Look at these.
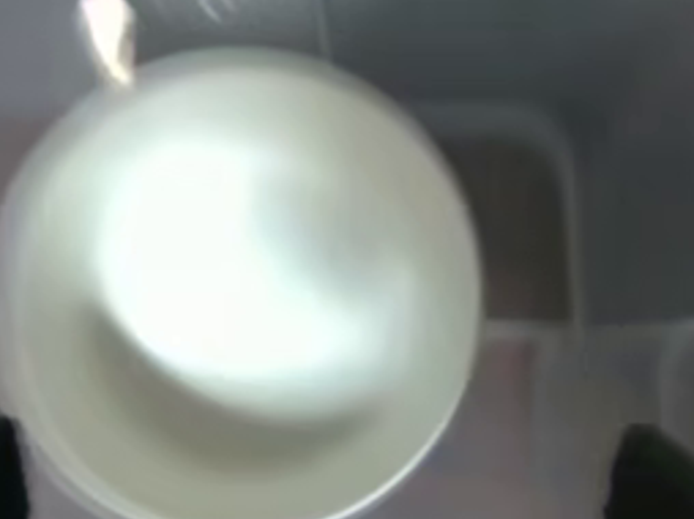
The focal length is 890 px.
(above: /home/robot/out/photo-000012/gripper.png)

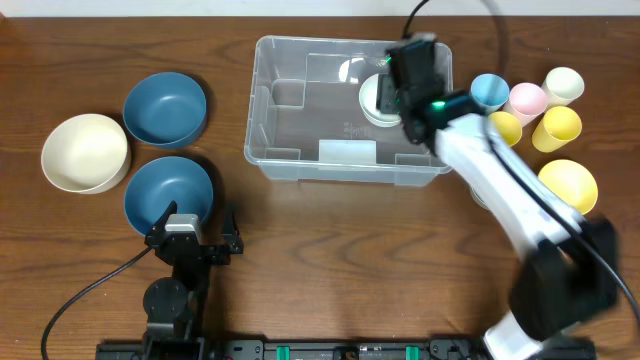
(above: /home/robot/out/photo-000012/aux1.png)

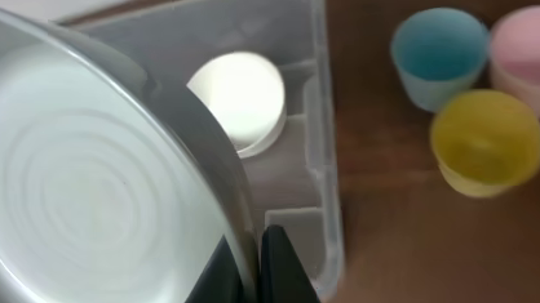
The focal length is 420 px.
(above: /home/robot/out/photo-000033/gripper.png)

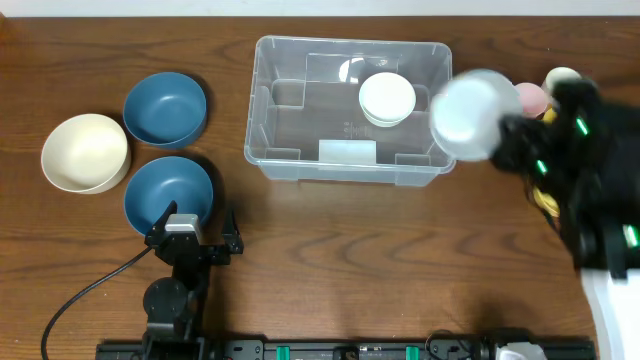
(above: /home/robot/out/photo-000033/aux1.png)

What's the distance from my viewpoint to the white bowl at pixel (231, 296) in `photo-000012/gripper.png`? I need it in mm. Roughly 229 millimeters.
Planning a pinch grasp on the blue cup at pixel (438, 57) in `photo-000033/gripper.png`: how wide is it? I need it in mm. Probably around 79 millimeters.
